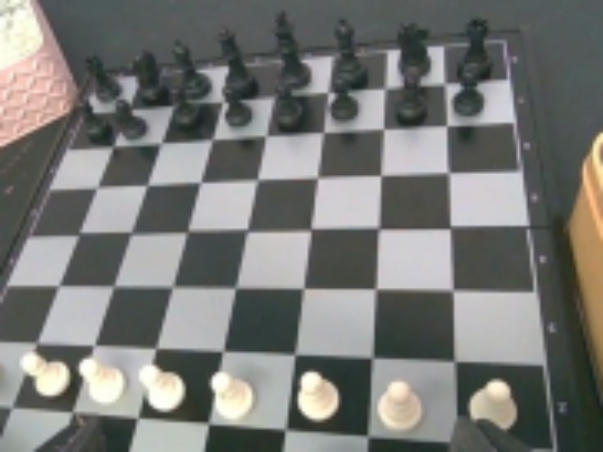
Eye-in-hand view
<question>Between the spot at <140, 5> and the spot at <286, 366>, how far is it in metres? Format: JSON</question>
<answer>{"answer_m": 0.349}</answer>
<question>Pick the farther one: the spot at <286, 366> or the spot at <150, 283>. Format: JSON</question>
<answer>{"answer": "spot at <150, 283>"}</answer>
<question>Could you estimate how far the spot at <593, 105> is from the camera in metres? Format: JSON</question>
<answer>{"answer_m": 0.309}</answer>
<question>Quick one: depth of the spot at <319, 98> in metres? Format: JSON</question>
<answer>{"answer_m": 0.329}</answer>
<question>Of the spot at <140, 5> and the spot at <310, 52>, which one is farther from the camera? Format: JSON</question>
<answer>{"answer": "spot at <140, 5>"}</answer>
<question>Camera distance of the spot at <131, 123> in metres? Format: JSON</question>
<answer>{"answer_m": 0.335}</answer>
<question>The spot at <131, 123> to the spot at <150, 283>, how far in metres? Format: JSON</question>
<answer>{"answer_m": 0.111}</answer>
